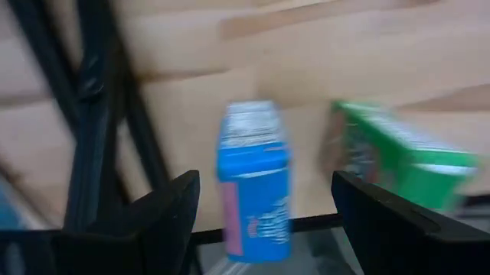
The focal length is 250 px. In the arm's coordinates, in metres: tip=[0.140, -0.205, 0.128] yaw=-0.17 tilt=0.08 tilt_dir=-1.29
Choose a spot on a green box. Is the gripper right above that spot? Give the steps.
Green box: at (390, 156)
Where the gripper would land: (262, 149)
Error right in the image ≈ 0.080 m
Error up in the image ≈ -0.010 m
Image right, in the arm's axes = (cos(yaw), sin(yaw)) = (cos(-0.17), sin(-0.17)) = (0.986, -0.169)
Image up, in the arm's axes = (-sin(yaw), cos(yaw)) = (0.169, 0.986)
Move = error right × image right + error up × image up = 0.080 × (0.986, -0.169) + (-0.010) × (0.169, 0.986) = (0.077, -0.023) m
Goal = tip + move = (0.140, -0.205) + (0.077, -0.023) = (0.217, -0.228) m
Distance to move = √(0.077² + (-0.023)²) = 0.080 m
Lined up (within 0.02 m)? 0.080 ≥ 0.02, so no
